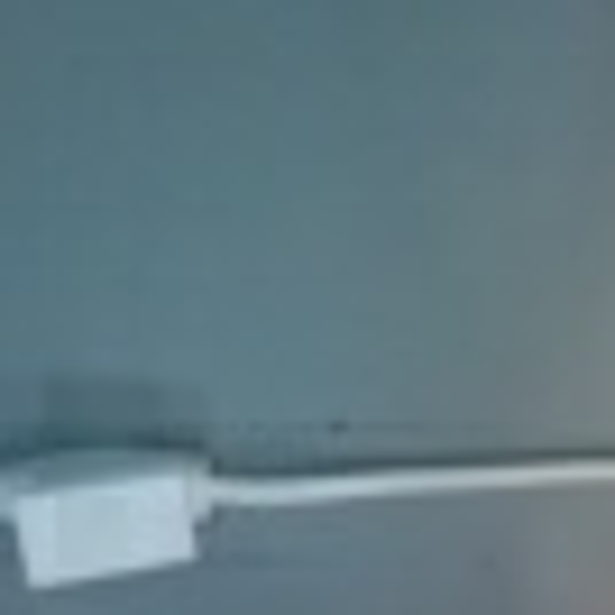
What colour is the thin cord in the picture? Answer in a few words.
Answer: White or off-white
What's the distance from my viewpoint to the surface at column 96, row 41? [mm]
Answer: Approximately 340 mm
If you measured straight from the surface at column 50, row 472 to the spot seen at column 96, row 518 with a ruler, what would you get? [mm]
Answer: Approximately 18 mm
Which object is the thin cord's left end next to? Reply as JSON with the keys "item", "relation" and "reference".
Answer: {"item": "thin cord's left end", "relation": "next to", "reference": "pale box-like object"}
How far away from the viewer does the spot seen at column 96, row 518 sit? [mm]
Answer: Approximately 375 mm
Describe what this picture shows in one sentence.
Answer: A blurry close-up shows a pale, box-like object at the lower left with a thin white cord running from it to the right, against a plain blue-grey background.
